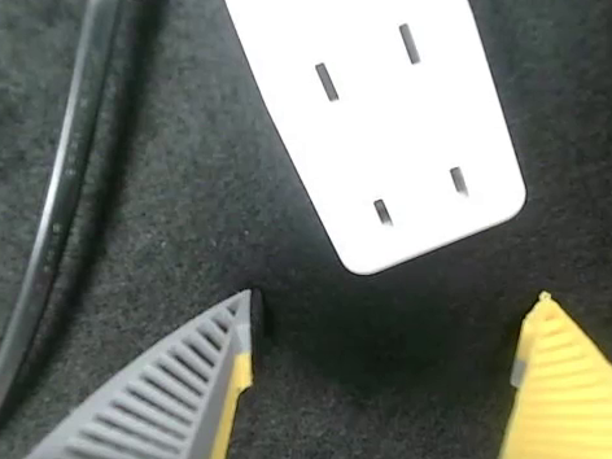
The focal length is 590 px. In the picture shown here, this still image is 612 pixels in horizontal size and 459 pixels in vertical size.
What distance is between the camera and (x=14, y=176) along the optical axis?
104 mm

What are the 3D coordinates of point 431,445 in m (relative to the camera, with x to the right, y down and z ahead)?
(0.027, 0.047, 0.131)

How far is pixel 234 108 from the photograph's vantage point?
10.0cm

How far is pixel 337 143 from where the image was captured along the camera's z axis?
8.3 centimetres

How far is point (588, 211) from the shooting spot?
0.364 ft

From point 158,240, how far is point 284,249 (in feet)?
0.077

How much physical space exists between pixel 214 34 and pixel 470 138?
4.4cm

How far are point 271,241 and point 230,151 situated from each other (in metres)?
0.019

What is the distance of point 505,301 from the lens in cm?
11.8

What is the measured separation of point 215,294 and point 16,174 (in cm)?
4.2

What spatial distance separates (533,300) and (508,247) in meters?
0.013

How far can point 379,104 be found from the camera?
0.081 metres

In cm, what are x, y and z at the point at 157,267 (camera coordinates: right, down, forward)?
(-2.8, 0.7, 11.2)

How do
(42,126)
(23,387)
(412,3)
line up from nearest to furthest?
1. (412,3)
2. (42,126)
3. (23,387)

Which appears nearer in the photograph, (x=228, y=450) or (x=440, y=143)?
(x=440, y=143)

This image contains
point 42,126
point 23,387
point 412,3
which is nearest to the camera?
point 412,3

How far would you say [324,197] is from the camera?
8.7 cm

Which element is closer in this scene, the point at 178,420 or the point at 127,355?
the point at 178,420

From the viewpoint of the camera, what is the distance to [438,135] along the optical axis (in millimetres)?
83

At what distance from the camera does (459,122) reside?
0.083m

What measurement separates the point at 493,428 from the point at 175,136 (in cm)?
9.1

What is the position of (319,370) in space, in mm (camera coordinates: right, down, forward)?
(3, 29, 122)
